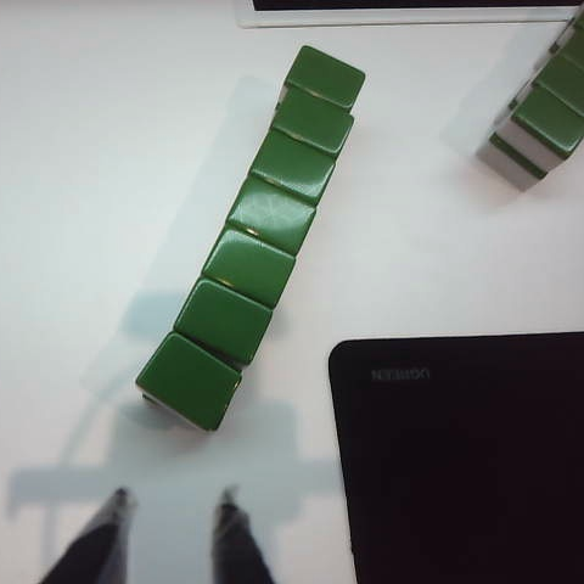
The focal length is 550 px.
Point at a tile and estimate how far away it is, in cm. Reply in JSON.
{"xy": [181, 377], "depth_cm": 27.0}
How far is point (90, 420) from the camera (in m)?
0.299
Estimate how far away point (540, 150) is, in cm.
35.4
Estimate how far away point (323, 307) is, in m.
0.339
